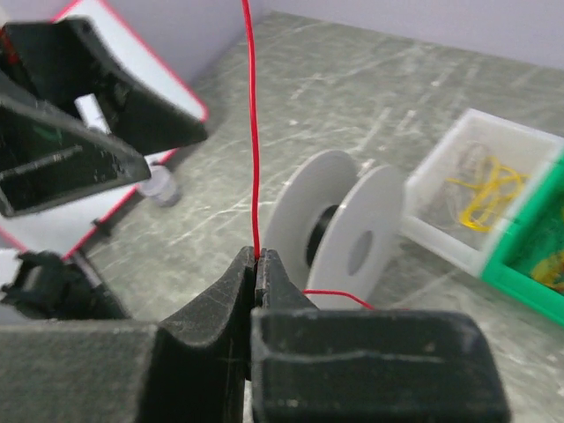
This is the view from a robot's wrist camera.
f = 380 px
- am i right that the point at (126, 220) is further from camera than the point at (39, 319)
Yes or no?
- Yes.
- Checking: how far is the point at (11, 135) from the point at (102, 253)? (Unit: millimeters)
- 545mm.
- Camera distance of the point at (11, 135)? (Unit: millimeters)
- 199mm.
- How much distance separates the camera from the point at (419, 293)? (Unit: millimeters)
- 477mm.
- Is the separation between the point at (503, 203) and the camera under 220mm? Yes or no?
- No.
- Please report the distance between the lens and the point at (102, 253). (Unit: millimeters)
- 696mm.
